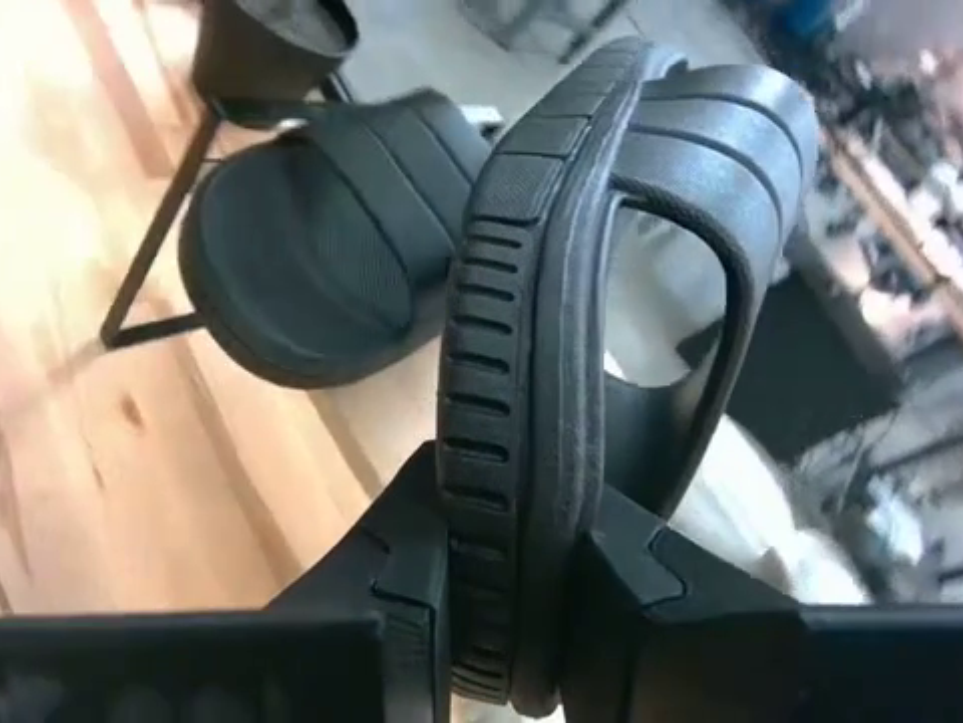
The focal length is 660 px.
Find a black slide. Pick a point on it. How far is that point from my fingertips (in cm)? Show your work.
Where the fingertips would meet: at (505, 468), depth ≈ 10.9 cm
Black slide: at (322, 227), depth ≈ 24.5 cm
Forward = object depth - fingertip depth = 24.5 - 10.9 = 13.6 cm
Right of the fingertips ≈ -5.5 cm
Down from the fingertips ≈ -6.7 cm
Straight-line distance = sqrt(forward^2 + right^2 + down^2) = sqrt(13.6^2 + (-5.5)^2 + (-6.7)^2) = 16.1 cm
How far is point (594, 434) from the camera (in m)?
0.08
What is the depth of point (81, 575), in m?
0.30
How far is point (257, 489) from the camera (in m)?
0.38
